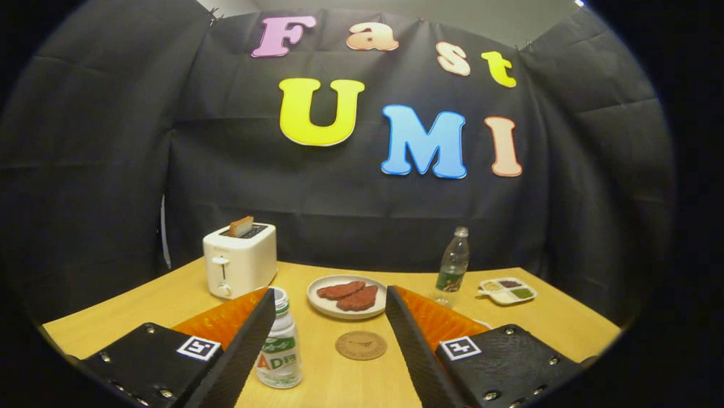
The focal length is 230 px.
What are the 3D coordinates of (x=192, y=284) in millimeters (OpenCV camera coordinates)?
(-429, 251, 446)

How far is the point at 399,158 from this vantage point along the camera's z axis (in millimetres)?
805

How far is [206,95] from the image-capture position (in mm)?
713

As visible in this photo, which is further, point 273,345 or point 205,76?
point 205,76

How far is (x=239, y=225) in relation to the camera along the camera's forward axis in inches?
20.35

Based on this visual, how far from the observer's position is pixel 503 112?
0.817 metres

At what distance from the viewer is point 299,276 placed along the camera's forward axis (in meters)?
0.637

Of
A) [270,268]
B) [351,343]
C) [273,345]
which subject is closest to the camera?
[273,345]

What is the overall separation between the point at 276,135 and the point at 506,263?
45.13 inches

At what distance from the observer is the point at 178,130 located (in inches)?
28.24

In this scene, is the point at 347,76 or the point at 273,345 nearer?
the point at 273,345

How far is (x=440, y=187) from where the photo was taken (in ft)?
2.707

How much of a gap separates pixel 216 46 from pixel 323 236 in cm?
115.1

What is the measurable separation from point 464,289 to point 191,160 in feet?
3.699

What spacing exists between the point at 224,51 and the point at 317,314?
4.041 feet

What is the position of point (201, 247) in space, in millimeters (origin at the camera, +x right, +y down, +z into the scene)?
(-657, 221, 782)

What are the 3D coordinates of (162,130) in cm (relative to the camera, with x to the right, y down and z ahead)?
(-83.4, -34.7, 65.3)

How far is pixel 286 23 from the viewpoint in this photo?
27.81 inches

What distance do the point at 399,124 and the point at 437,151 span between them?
0.180 metres

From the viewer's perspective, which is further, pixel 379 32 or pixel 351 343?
pixel 379 32

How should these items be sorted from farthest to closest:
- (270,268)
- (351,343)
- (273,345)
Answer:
(270,268) > (351,343) > (273,345)

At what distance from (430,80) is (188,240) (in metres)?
1.272

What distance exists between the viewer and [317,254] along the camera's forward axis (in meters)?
0.815
